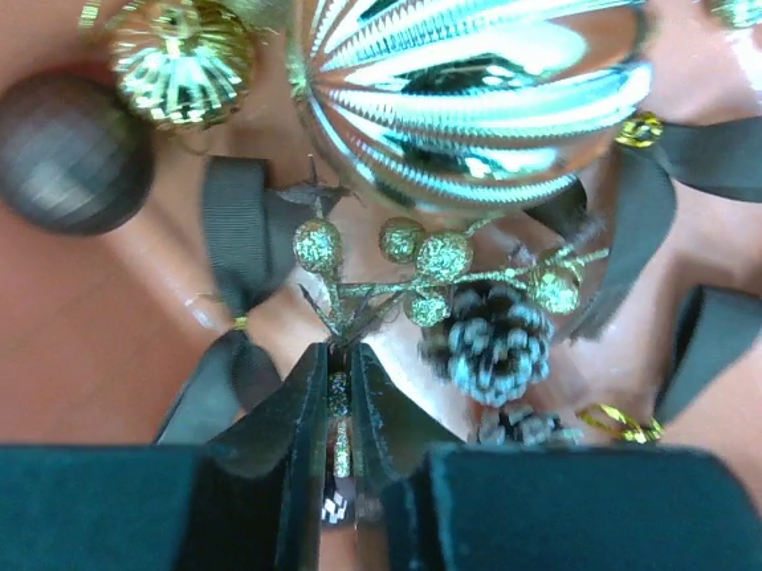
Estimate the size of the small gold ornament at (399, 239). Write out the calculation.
True span ≈ 1.3 cm
Endpoints: (389, 260), (410, 219)
Span in pixels = sqrt((410 - 389)^2 + (260 - 219)^2) = 46 px
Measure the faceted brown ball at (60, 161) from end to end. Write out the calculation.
True span ≈ 4.3 cm
Endpoints: (13, 209), (120, 102)
Span in pixels = sqrt((120 - 13)^2 + (209 - 102)^2) = 151 px
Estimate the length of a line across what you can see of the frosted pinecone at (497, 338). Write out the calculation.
True span ≈ 3.3 cm
Endpoints: (459, 388), (527, 299)
Span in pixels = sqrt((527 - 459)^2 + (388 - 299)^2) = 112 px
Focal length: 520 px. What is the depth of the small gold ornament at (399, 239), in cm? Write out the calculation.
Distance = focal length * true span / span in pixels = 520 * 1.3 / 46 = 14.7 cm
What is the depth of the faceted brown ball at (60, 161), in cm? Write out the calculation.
Distance = focal length * true span / span in pixels = 520 * 4.3 / 151 = 14.8 cm
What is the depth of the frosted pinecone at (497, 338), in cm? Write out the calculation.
Distance = focal length * true span / span in pixels = 520 * 3.3 / 112 = 15.3 cm
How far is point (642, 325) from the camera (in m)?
0.180
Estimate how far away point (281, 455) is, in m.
0.073
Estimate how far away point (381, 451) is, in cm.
7.5
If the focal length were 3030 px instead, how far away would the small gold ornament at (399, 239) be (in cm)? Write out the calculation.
Distance = focal length * true span / span in pixels = 3030 * 1.3 / 46 = 85.6 cm
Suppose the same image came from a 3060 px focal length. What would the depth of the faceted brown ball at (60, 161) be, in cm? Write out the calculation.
Distance = focal length * true span / span in pixels = 3060 * 4.3 / 151 = 87.1 cm
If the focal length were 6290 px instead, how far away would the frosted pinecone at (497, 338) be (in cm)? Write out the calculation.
Distance = focal length * true span / span in pixels = 6290 * 3.3 / 112 = 185.3 cm
